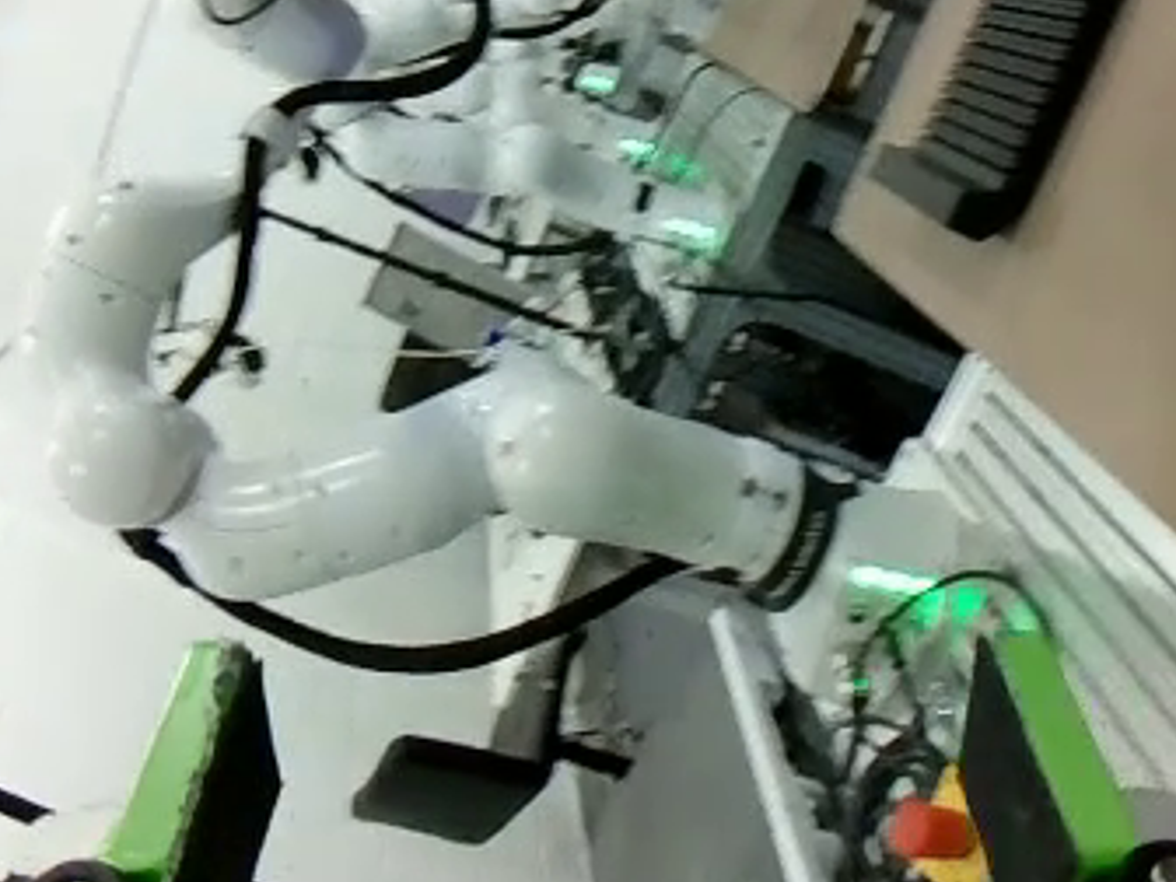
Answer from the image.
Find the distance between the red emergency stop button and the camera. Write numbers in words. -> seventy-two centimetres
